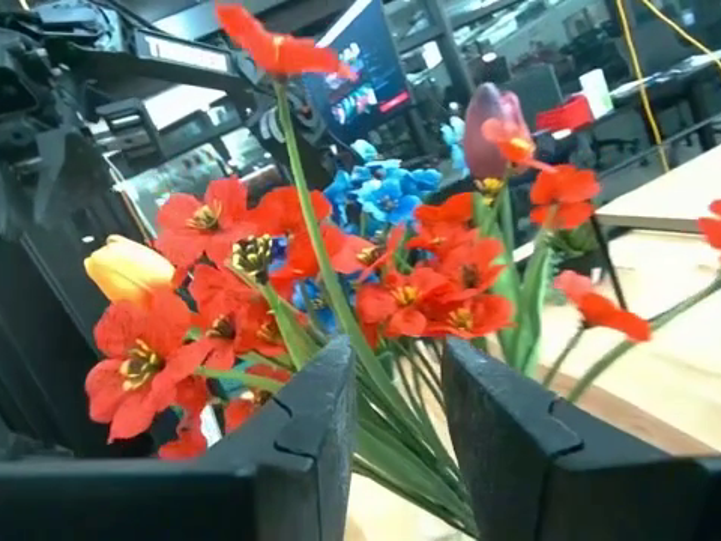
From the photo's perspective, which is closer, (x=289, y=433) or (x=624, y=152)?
(x=289, y=433)

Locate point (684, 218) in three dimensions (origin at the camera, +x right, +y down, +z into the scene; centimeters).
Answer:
(26.5, -4.2, 39.4)

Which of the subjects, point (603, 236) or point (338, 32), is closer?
point (603, 236)

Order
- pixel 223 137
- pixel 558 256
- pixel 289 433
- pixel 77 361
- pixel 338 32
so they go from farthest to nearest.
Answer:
pixel 223 137, pixel 77 361, pixel 338 32, pixel 558 256, pixel 289 433

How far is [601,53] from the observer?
12.638 feet

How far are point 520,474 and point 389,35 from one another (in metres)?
1.278

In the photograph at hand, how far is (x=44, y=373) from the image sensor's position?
8.000 ft

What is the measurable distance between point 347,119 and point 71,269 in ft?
5.639

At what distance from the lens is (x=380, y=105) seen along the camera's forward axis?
1.321 m

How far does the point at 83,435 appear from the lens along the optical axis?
8.349ft

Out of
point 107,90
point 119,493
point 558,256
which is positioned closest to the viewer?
point 119,493

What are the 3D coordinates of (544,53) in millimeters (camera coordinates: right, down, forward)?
(1465, -1728, 3846)

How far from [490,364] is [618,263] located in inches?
28.66

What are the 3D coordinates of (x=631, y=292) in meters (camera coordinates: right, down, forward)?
(0.352, 0.028, 0.628)

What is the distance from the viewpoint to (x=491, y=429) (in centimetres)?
7.6

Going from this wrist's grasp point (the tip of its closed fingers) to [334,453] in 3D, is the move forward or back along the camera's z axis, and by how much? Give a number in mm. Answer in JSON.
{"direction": "back", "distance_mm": 37}

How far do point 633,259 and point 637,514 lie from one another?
2.520 ft

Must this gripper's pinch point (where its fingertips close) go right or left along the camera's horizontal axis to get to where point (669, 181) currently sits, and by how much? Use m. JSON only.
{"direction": "right", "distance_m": 0.304}

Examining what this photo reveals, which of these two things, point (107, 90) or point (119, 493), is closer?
point (119, 493)

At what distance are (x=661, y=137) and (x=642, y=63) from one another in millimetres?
535

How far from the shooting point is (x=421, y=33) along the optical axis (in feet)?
12.126

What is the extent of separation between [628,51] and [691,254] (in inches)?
134.72

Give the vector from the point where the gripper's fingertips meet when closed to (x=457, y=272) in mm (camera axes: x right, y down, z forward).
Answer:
(29, -17, 87)

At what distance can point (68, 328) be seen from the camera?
8.687 feet

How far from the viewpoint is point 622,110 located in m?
2.471

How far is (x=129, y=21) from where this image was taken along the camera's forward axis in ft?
1.577

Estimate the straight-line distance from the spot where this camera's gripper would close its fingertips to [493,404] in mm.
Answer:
36
